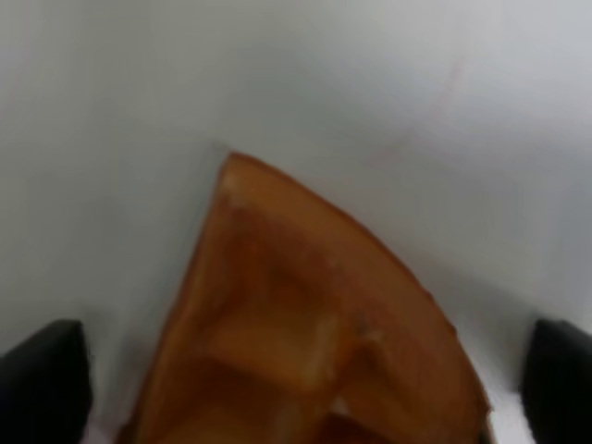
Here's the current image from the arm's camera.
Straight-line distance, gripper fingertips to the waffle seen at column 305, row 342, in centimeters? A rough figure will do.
2 cm.

